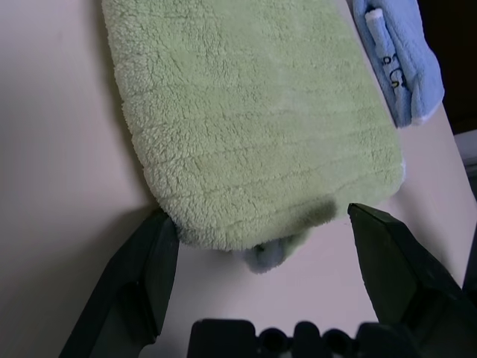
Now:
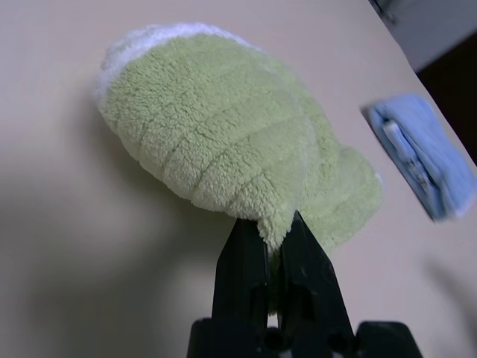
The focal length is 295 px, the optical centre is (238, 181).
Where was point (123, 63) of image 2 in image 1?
moved
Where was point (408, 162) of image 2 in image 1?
[385, 57]
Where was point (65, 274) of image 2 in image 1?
out of view
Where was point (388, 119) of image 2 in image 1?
[374, 7]
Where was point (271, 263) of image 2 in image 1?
on the gripper
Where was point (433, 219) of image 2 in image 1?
[397, 126]
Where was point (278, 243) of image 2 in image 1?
moved
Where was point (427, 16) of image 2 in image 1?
out of view
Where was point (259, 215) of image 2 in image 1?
moved
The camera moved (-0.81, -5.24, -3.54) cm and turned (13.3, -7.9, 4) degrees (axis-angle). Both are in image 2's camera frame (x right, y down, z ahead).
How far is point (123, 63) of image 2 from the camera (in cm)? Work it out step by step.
In image 1: it moved, so can't triangulate
Depth ≈ 10.7 cm
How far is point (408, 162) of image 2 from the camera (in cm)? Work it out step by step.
In image 1: (385, 57)
Lens distortion: small
Corrected for the turn = (385, 57) rotated by (-13.3, 7.9, -4) degrees = (420, 114)
Shift in y = 114 − 162 = -48 px
Pixels from centre = 114 − 181 = -67 px
Depth = (focal length × move down − pixels from centre × move ahead) ÷ shift = (295 × (-5.24) − (-67) × (-3.54)) ÷ (-48) = (-1545.8 − 237.18) ÷ (-48) = -1782.98 ÷ (-48) = 37.1 cm
